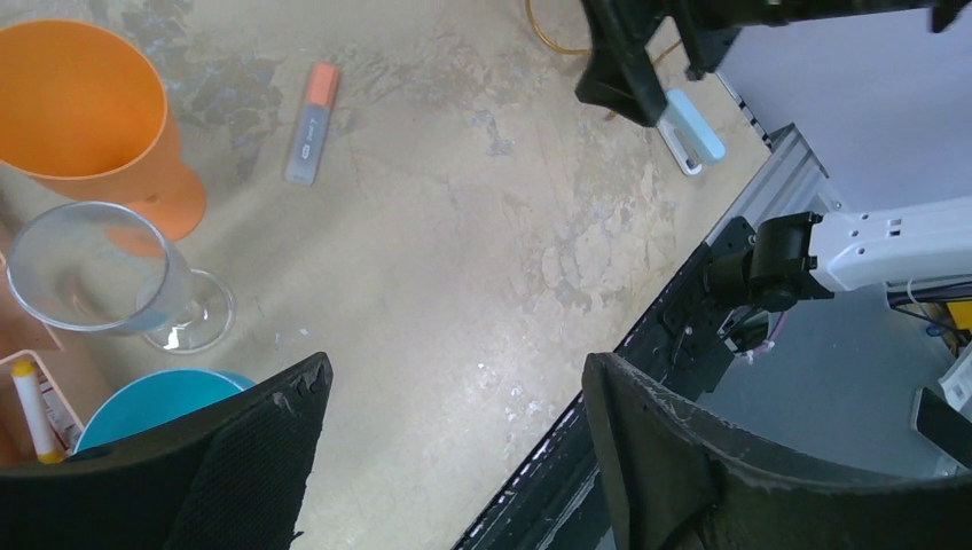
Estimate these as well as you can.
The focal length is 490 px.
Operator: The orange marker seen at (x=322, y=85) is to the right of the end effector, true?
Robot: nope
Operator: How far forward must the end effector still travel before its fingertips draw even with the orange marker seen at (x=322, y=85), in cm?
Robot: 34.6
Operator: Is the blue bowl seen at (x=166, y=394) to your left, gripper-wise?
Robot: yep
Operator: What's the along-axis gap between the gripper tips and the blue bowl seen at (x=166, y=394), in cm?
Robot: 4.4
